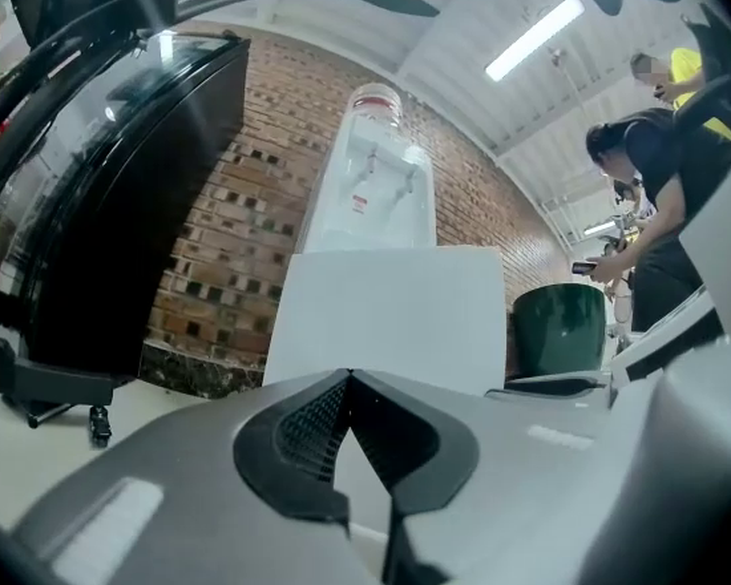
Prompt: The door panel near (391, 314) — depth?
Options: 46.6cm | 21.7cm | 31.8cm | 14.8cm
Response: 21.7cm

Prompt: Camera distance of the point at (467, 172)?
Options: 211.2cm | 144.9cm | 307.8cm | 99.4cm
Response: 144.9cm

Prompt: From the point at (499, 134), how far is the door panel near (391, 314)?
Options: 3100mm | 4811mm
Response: 3100mm

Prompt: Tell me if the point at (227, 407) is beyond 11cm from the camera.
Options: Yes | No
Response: No

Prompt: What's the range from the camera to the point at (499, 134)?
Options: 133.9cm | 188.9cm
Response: 188.9cm

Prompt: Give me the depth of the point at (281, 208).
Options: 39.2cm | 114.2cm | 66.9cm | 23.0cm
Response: 66.9cm

